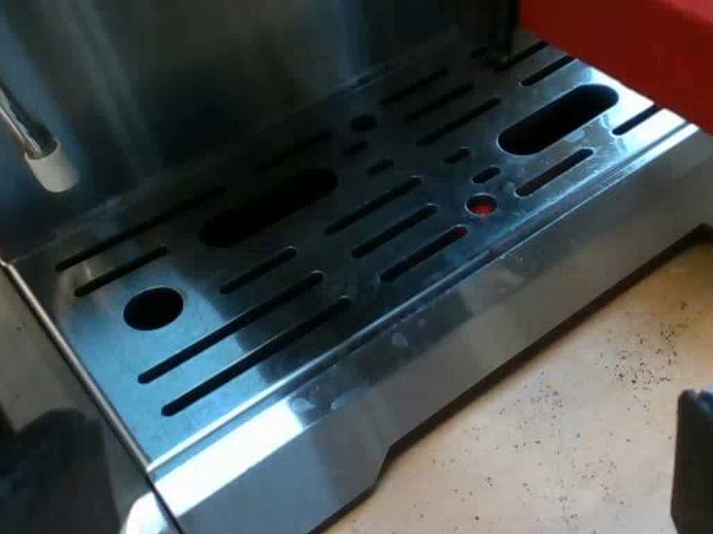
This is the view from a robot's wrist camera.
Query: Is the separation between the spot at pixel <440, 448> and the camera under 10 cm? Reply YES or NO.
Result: NO
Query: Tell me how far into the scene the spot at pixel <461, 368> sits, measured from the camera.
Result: The camera is 27.2 cm from the spot at pixel <461, 368>.
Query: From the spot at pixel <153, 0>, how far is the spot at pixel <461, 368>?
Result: 15.7 cm
